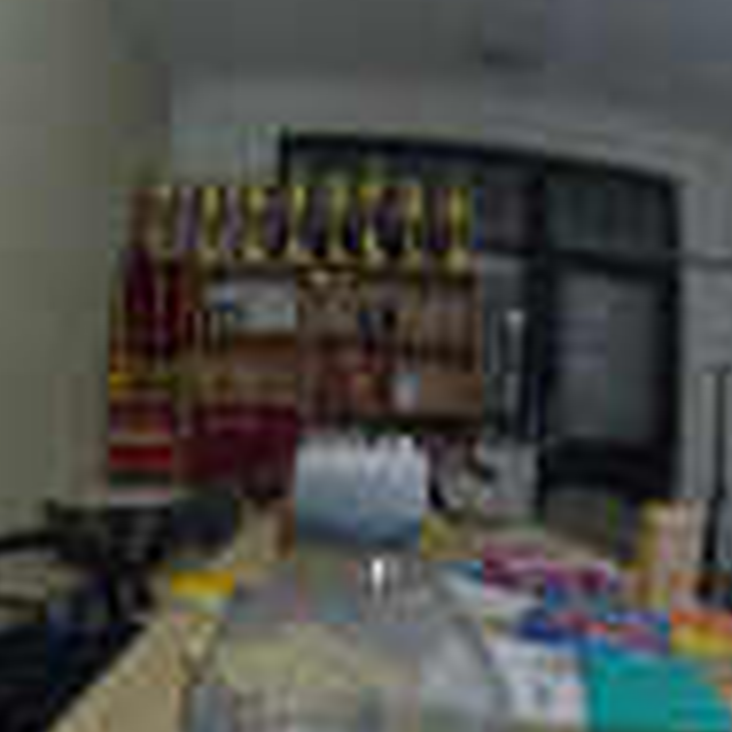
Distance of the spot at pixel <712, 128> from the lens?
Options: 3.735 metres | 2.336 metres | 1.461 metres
3.735 metres
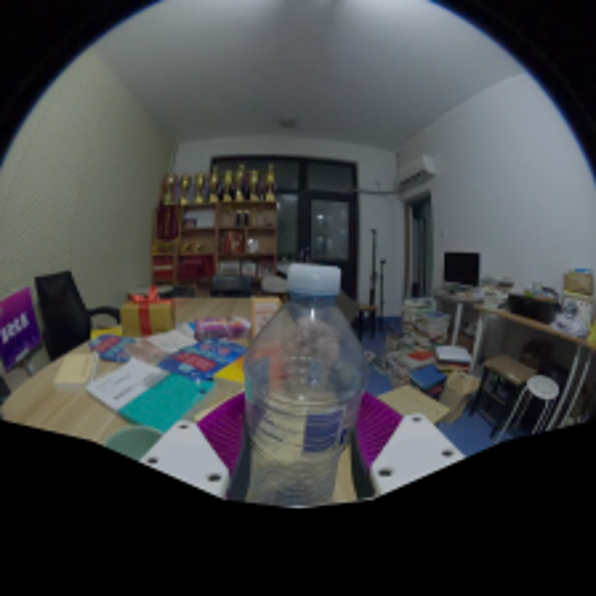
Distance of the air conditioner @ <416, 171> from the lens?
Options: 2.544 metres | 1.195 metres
2.544 metres
